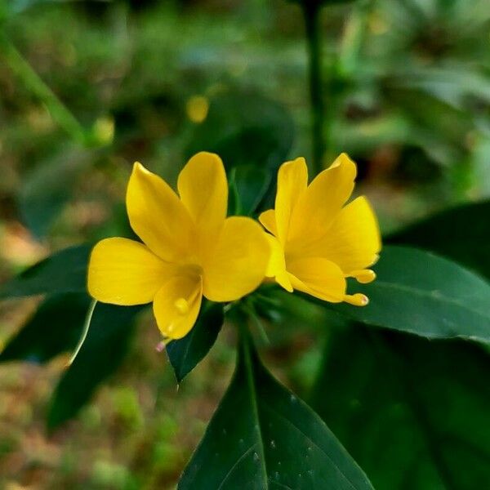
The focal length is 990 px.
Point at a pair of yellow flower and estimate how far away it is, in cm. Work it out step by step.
Position in the image: (235, 242)
Edges: (91, 260), (375, 223)
Apparent span = √((375 - 91)² + (260 - 223)²) = 286 px
Physical span ≈ 6.2 cm
Depth = focal length · physical span / apparent span = 990 · 6.2 / 286 = 21.5 cm
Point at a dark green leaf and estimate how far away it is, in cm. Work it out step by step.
Position in the image: (269, 440)
Edges: (211, 420), (370, 484)
Apparent span = √((370 - 211)² + (484 - 420)²) = 171 px
Physical span ≈ 4.0 cm
Depth = focal length · physical span / apparent span = 990 · 4.0 / 171 = 23.2 cm
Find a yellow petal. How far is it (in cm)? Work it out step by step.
Position in the image: (158, 216)
Edges: (133, 167), (182, 259)
Apparent span = √((182 - 133)² + (259 - 167)²) = 104 px
Physical span ≈ 2.3 cm
Depth = focal length · physical span / apparent span = 990 · 2.3 / 104 = 21.9 cm
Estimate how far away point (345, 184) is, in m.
0.21
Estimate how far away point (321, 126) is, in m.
0.33
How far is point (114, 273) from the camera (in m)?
0.21
